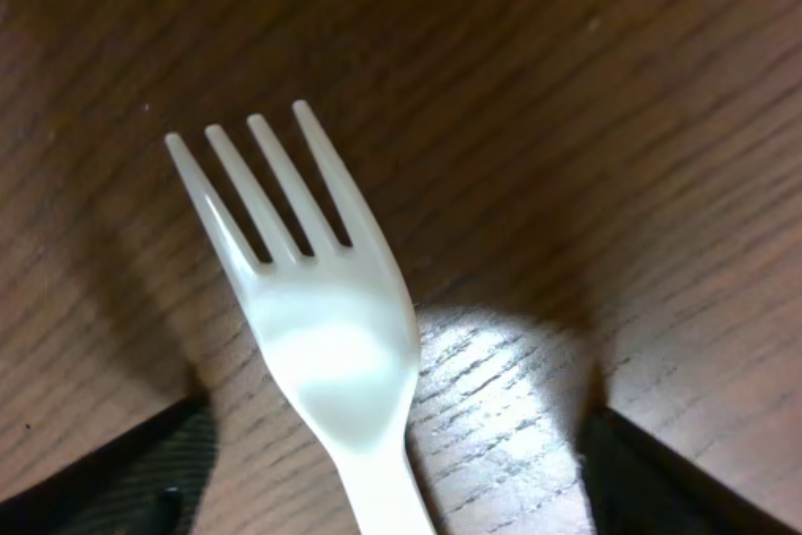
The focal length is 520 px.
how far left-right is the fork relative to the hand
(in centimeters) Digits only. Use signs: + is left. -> +1.0
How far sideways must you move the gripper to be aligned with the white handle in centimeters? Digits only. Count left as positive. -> +0.3
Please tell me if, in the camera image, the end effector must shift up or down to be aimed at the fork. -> up
